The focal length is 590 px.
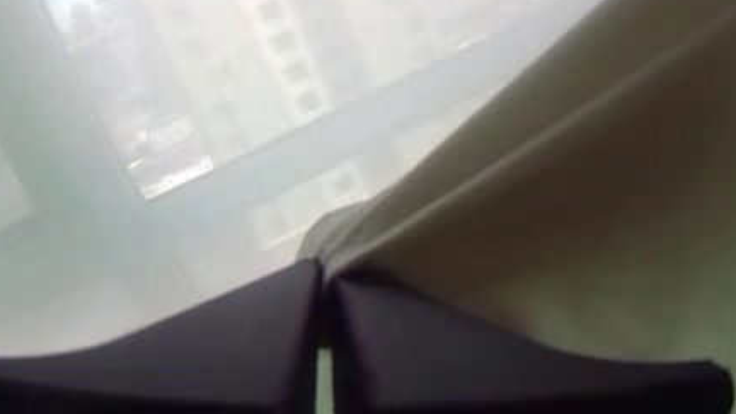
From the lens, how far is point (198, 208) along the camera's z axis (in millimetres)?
772

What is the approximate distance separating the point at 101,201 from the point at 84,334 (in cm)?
21.6

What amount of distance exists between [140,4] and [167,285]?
390 millimetres

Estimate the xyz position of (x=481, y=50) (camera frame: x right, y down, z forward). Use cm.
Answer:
(16.5, -22.1, 81.1)

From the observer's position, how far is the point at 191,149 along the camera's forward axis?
2.422 ft

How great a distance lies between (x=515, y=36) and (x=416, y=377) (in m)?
0.839

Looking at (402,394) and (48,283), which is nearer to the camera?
(402,394)

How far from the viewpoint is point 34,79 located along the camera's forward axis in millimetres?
639

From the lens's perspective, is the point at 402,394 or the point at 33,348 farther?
the point at 33,348

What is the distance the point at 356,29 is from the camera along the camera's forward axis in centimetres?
74.6

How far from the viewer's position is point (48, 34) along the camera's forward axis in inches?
24.60

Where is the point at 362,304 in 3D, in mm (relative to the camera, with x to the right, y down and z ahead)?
(-1, 13, 80)

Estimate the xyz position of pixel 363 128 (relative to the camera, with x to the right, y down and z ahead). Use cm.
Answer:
(-0.6, -10.7, 80.1)

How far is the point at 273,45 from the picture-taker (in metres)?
0.720

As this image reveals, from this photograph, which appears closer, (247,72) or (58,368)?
(58,368)

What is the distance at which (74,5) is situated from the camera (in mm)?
622

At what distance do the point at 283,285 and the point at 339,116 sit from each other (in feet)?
2.334

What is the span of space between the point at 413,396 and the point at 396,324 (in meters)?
0.023

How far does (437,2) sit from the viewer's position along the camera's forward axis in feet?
2.508

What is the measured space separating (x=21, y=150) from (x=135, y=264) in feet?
0.731

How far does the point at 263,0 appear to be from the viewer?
695 mm
